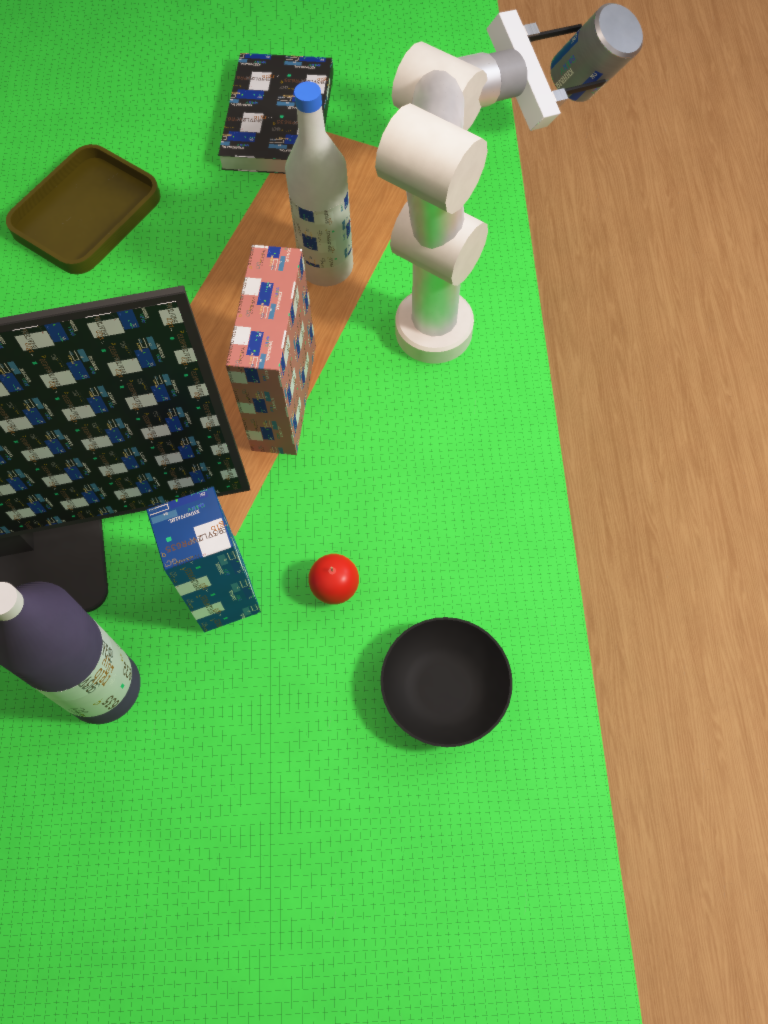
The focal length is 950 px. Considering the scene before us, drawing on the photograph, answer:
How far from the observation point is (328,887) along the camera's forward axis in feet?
3.31

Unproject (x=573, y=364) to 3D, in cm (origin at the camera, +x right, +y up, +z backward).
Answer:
(44.1, 34.4, -221.9)

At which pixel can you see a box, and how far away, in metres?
[203,559], 0.946 metres

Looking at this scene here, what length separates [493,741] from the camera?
1.07 metres

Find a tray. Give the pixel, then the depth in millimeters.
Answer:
(83, 208), 1390 millimeters

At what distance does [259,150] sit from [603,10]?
51.0cm

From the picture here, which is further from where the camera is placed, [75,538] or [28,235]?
[28,235]

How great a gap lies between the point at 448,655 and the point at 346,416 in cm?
34.5

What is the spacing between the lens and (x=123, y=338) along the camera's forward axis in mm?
811

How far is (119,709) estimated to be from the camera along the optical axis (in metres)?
1.07

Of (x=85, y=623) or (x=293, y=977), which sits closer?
(x=85, y=623)

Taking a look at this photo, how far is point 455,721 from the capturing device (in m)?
1.07

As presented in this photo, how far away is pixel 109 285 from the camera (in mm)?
1336

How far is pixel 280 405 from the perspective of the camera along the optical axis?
110.8 cm

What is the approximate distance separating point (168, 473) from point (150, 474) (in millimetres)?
19

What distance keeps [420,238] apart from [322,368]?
0.852 ft

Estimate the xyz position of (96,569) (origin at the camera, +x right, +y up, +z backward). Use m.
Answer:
(-0.347, -0.069, -1.150)

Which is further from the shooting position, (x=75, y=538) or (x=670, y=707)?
(x=670, y=707)

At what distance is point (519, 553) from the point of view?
116.1cm
